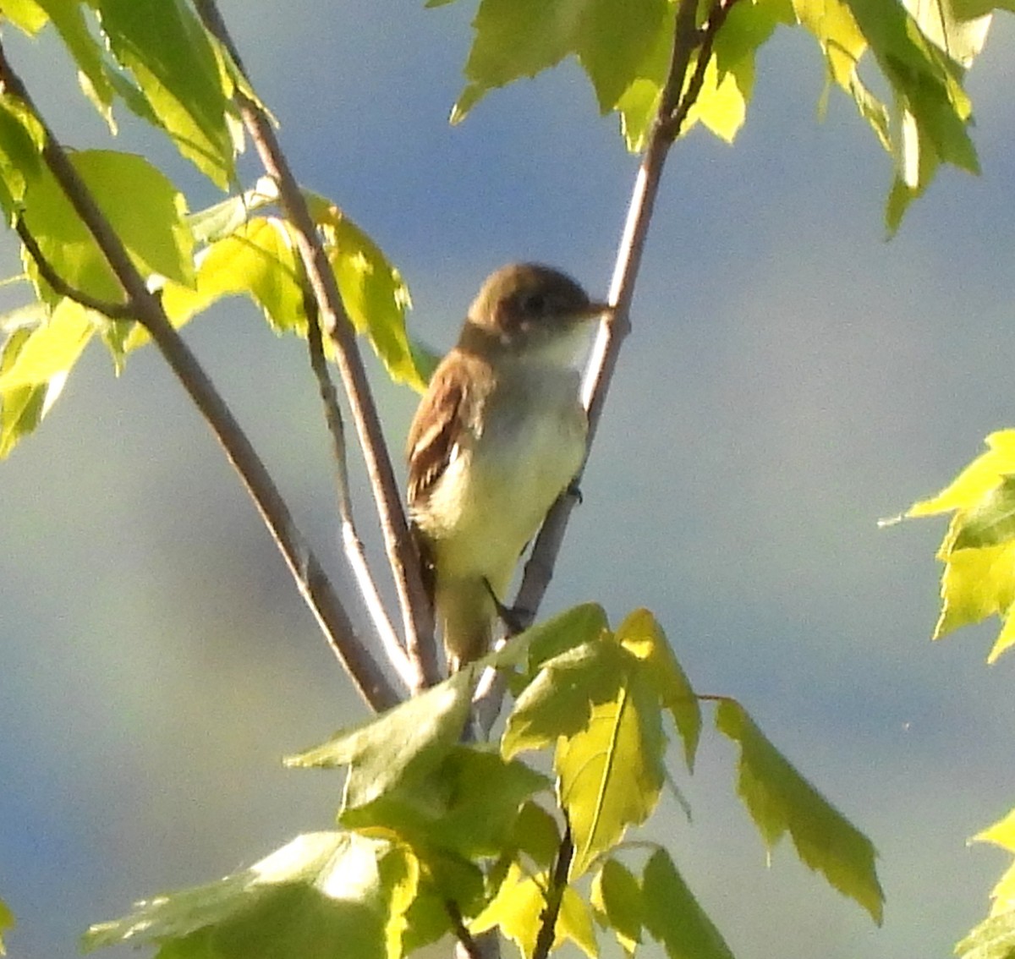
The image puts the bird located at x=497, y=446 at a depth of 773 millimeters.
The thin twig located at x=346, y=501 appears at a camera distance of 614 millimeters.
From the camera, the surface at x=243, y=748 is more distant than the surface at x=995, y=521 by 419 millimeters.
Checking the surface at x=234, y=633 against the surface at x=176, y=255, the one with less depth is the surface at x=176, y=255.
